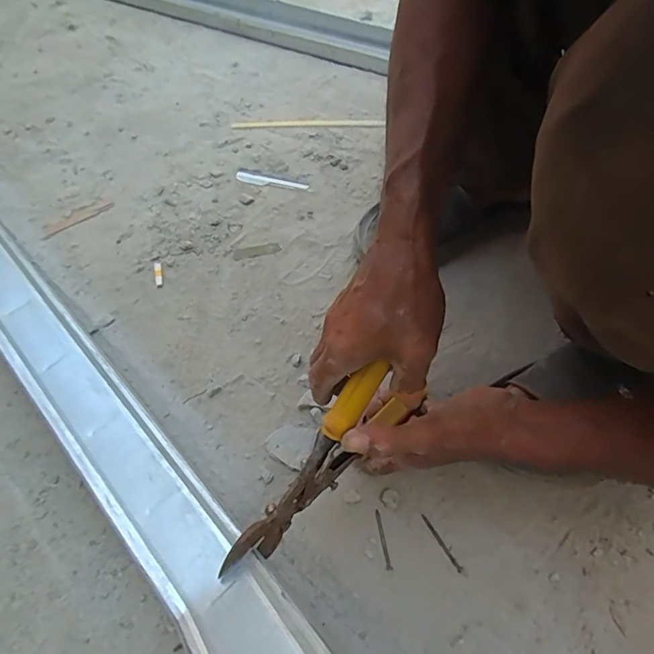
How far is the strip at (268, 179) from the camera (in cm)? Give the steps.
Endpoints: (235, 175), (309, 187)
True size ≈ 10.4 cm
Apparent size = √((309 − 235)² + (187 − 175)²) = 75 px
Focal length ≈ 480 px
Distance from the camera = focal length × true size / apparent size = 480 × 10.4 / 75 = 66.6 cm
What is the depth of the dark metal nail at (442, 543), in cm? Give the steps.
Endpoints: (421, 514), (462, 573)
True size ≈ 6.1 cm
Apparent size = √((462 − 421)² + (573 − 514)²) = 72 px
Distance from the camera = focal length × true size / apparent size = 480 × 6.1 / 72 = 40.7 cm
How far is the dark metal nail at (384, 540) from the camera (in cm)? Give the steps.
Endpoints: (375, 509), (390, 571)
True size ≈ 5.5 cm
Apparent size = √((390 − 375)² + (571 − 509)²) = 64 px
Distance from the camera = focal length × true size / apparent size = 480 × 5.5 / 64 = 41.2 cm
